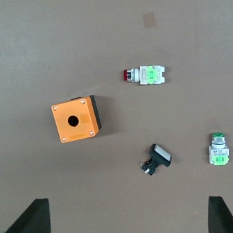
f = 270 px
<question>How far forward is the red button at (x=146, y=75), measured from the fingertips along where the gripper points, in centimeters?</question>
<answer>~38.2 centimeters.</answer>
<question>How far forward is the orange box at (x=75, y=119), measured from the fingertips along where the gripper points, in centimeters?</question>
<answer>~36.6 centimeters.</answer>
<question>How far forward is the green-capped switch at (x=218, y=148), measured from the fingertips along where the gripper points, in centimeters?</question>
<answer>~38.5 centimeters.</answer>
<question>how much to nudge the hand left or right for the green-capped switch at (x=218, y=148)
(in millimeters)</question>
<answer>Right: 156 millimeters.</answer>
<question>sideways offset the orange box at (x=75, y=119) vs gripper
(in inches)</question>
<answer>Left: 5.2 inches.</answer>
